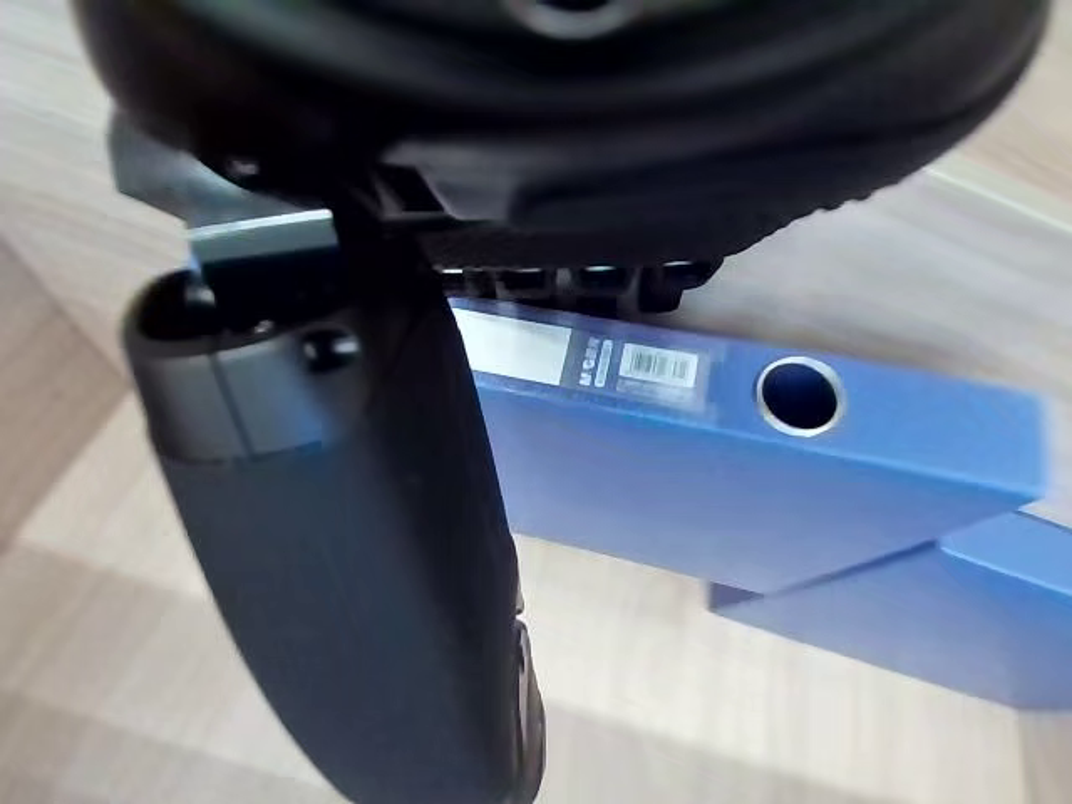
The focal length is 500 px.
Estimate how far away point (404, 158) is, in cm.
4.6
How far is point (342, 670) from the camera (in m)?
0.06
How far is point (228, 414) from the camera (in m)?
0.04
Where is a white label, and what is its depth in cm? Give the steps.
Location: (649, 364)
Edges: (622, 360), (697, 372)
Apparent size = sqrt((697 - 622)^2 + (372 - 360)^2) = 76 px
Actual size: about 2.0 cm
Distance = focal length * actual size / apparent size = 500 * 2.0 / 76 = 13.2 cm
